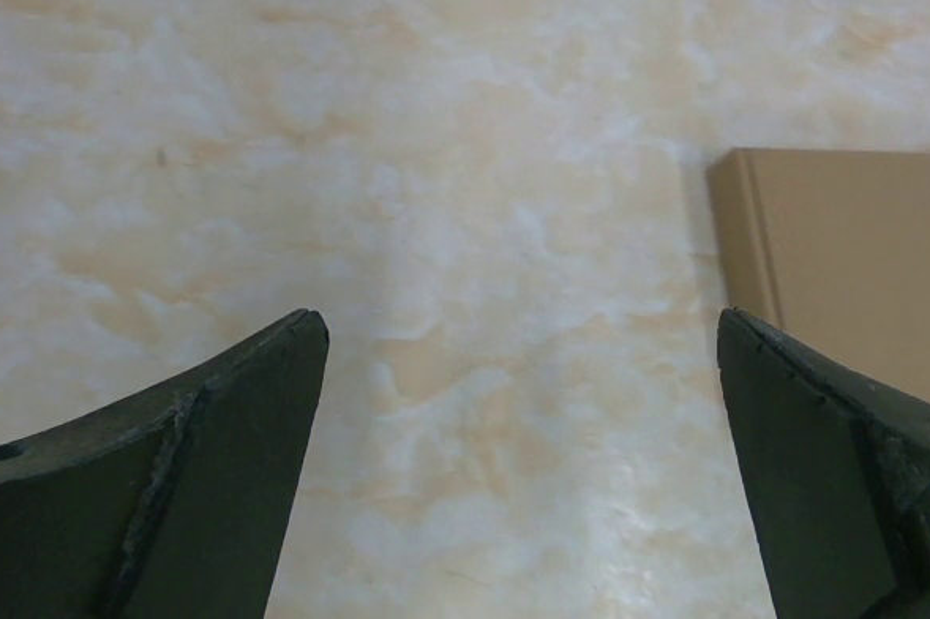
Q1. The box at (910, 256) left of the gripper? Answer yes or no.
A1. no

